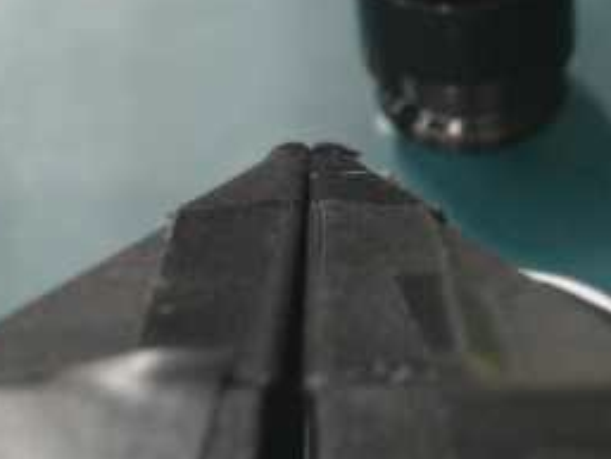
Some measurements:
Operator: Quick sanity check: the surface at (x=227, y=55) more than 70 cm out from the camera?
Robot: No
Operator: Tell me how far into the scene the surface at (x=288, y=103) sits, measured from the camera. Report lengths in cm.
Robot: The depth is 51.3 cm.
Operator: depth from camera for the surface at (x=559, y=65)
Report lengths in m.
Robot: I'd say 0.472 m.
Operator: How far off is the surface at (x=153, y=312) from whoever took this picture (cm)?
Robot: Roughly 8.1 cm from the viewpoint.
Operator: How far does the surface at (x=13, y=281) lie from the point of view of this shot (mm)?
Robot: Around 474 mm.
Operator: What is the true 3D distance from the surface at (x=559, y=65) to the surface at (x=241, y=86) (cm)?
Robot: Roughly 11.5 cm in a straight line.
